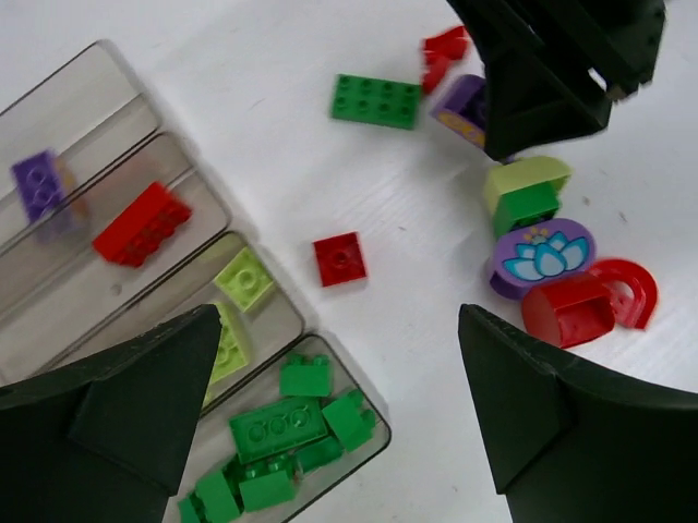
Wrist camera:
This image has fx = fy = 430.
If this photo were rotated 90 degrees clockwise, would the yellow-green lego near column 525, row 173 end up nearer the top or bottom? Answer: Bottom.
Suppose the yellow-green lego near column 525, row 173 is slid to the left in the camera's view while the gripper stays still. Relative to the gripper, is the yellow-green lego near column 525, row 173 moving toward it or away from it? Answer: Toward it.
